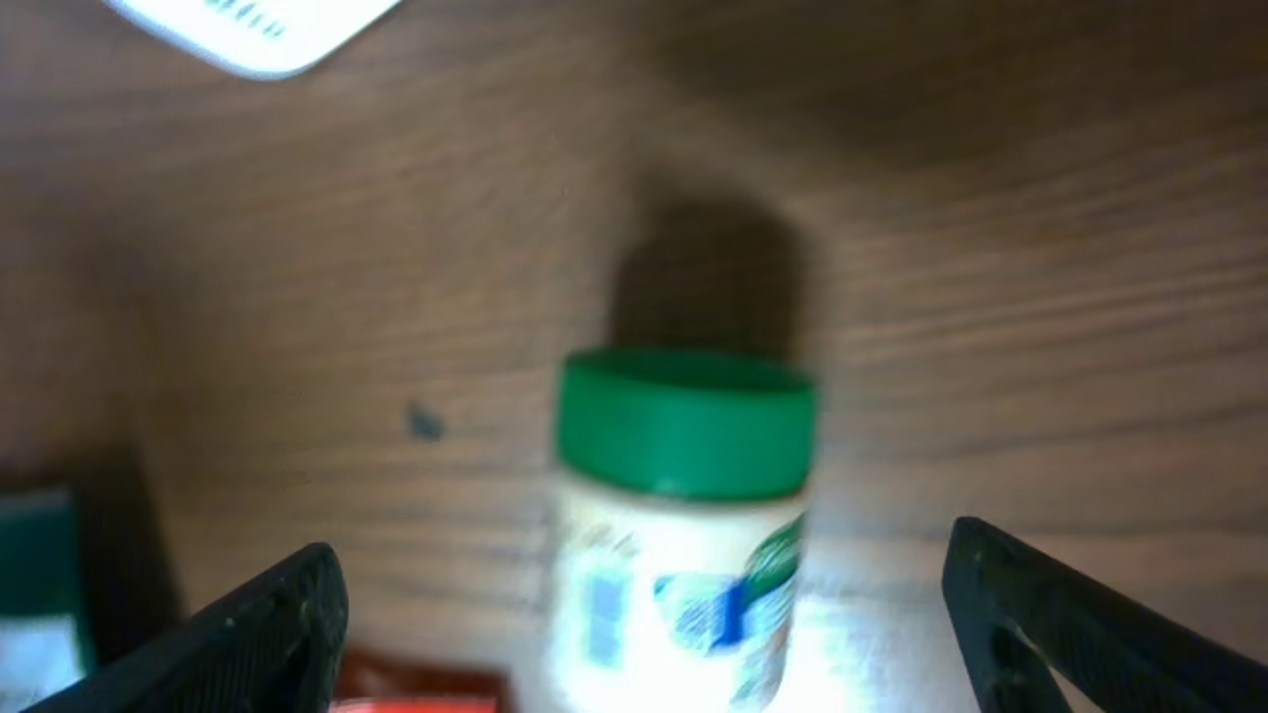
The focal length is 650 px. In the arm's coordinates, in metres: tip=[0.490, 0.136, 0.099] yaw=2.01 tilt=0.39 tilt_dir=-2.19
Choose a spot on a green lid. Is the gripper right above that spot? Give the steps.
Green lid: at (684, 422)
Where the gripper would land: (667, 503)
Offset right in the picture ~ 0.004 m
Offset up in the picture ~ 0.017 m
Picture right, in the arm's axes = (cos(yaw), sin(yaw)) = (cos(2.01), sin(2.01)) = (-0.425, 0.905)
Picture up, in the arm's axes = (-sin(yaw), cos(yaw)) = (-0.905, -0.425)
Move = offset right * picture right + offset up * picture up = 0.004 * (-0.425, 0.905) + 0.017 * (-0.905, -0.425) = (-0.017, -0.004) m
New position = tip + move = (0.490, 0.136) + (-0.017, -0.004) = (0.473, 0.132) m
Distance to move = sqrt((-0.017)**2 + (-0.004)**2) = 0.017 m
Lined up (within 0.02 m)? 0.017 < 0.02, so yes
